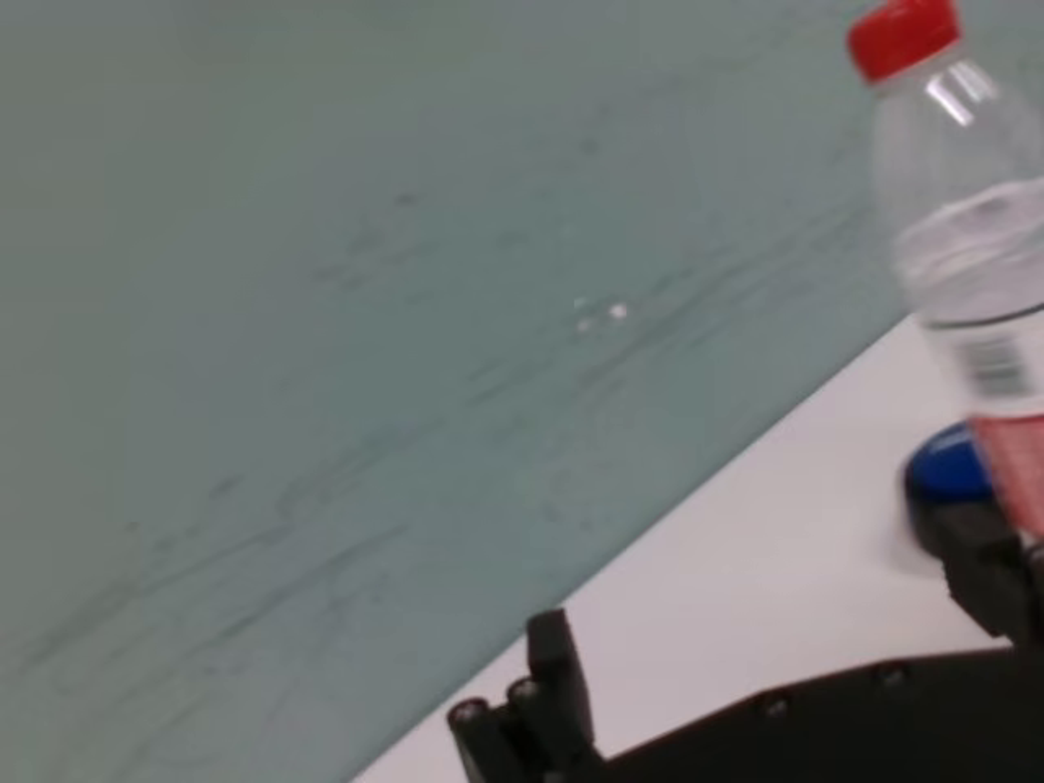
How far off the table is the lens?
9.9 inches.
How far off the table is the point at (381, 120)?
11.1 inches.
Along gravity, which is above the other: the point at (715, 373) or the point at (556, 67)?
The point at (556, 67).
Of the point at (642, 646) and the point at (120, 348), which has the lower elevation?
The point at (642, 646).
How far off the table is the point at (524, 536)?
1.7 inches.
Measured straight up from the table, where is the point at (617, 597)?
0.0 inches.
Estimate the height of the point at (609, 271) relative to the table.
5.8 inches.
